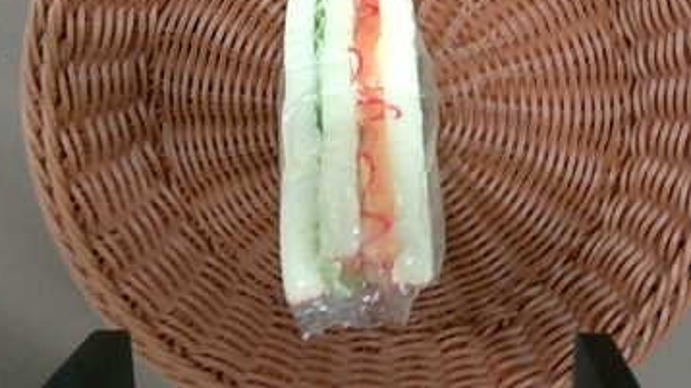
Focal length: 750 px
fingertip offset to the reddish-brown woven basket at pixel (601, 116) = 9.6 centimetres right; 1.8 centimetres up; 17.4 centimetres forward
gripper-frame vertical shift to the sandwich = 3.0 centimetres up
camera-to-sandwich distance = 25.4 centimetres
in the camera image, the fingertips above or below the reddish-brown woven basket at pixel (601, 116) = below
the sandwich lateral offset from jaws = 0.6 centimetres left
